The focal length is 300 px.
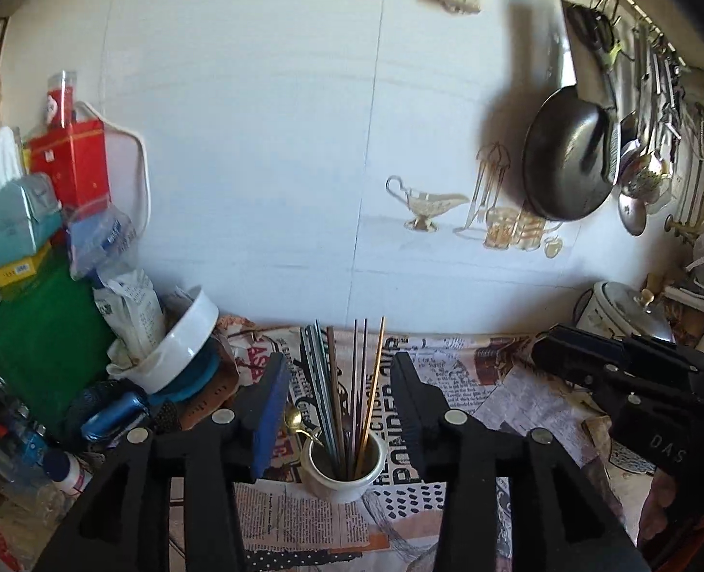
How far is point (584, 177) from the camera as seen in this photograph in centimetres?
32.7

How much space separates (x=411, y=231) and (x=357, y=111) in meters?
0.20

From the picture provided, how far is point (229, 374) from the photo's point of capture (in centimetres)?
43.0

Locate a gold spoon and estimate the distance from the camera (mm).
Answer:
[294,422], 280 mm

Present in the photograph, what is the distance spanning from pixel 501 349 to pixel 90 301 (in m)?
0.77

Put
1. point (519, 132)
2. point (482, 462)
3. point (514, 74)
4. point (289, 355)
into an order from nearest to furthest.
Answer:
point (482, 462)
point (514, 74)
point (519, 132)
point (289, 355)

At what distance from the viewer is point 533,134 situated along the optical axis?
0.32 meters

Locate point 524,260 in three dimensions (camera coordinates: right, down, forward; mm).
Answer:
(321, -48, 485)

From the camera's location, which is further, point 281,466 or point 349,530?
point 281,466

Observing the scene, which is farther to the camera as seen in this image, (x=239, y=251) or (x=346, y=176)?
(x=239, y=251)

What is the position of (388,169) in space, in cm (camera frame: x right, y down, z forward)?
(5.2, -16.3, 39.3)

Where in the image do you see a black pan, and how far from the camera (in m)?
(567, 158), 0.310 m

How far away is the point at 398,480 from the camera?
0.35m

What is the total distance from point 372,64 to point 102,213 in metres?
0.42

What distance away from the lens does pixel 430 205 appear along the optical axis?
1.395ft

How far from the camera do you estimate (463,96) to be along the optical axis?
13.13 inches

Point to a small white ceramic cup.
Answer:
(344, 472)

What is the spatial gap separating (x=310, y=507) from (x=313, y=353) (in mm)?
211

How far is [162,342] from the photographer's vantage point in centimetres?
30.5

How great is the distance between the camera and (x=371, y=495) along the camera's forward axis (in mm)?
327
